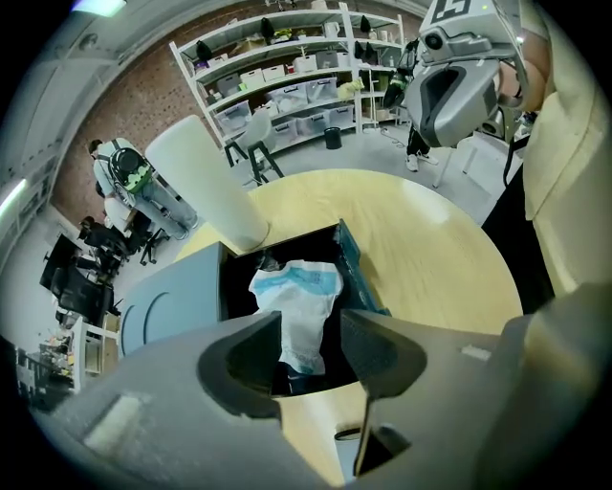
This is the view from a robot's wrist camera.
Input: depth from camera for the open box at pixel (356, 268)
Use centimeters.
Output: about 13.4 cm
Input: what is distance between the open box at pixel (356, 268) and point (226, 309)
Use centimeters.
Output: about 12.2 cm
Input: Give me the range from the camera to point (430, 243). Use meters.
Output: about 0.154 m
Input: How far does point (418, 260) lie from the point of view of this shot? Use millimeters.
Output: about 148 mm
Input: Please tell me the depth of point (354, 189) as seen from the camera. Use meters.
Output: about 0.232 m
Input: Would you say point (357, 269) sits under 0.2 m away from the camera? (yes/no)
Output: yes
